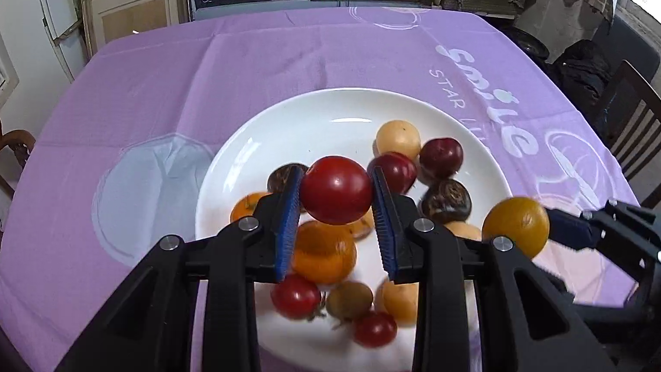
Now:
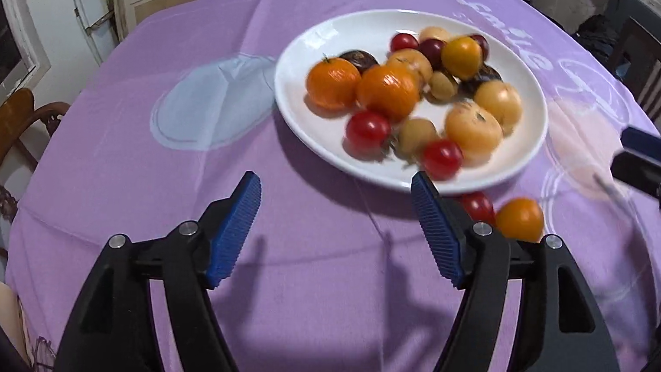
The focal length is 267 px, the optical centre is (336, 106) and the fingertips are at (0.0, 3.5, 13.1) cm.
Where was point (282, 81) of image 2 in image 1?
[203, 208]
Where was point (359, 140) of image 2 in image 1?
[283, 308]
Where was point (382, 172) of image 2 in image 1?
[308, 341]
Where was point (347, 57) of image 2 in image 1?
[280, 179]
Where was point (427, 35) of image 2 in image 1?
[386, 140]
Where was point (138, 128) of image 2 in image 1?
[83, 218]
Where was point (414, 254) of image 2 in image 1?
out of view
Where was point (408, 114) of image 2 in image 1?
[342, 278]
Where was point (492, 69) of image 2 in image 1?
[460, 186]
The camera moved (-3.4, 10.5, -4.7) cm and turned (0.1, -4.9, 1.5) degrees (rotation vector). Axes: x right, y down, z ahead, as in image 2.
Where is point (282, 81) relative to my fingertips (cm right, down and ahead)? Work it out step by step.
In image 1: (203, 208)
Lens distortion: too large to triangulate
Depth ≈ 22.0 cm
Right of the camera ≈ -4.6 cm
Down from the camera ≈ -2.1 cm
From the fingertips = (right, down, depth) − fingertips = (-4.6, -2.1, 22.0) − (0.0, 3.5, 13.1) = (-4.6, -5.6, 8.9) cm
If I closed now, would that point be between the fingertips? no
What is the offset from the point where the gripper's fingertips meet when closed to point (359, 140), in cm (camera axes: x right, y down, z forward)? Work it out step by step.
In image 1: (283, 308)
Lens distortion: too large to triangulate
Depth ≈ 18.1 cm
Right of the camera = (x − centre x) × depth ÷ focal length = (359 − 336) × 18.1 ÷ 267 = 1.6 cm
Down from the camera = (y − centre y) × depth ÷ focal length = (140 − 106) × 18.1 ÷ 267 = 2.3 cm
From the fingertips = (right, down, depth) − fingertips = (1.6, 2.3, 18.1) − (0.0, 3.5, 13.1) = (1.6, -1.2, 5.0) cm
If I closed now, would that point be between the fingertips? no
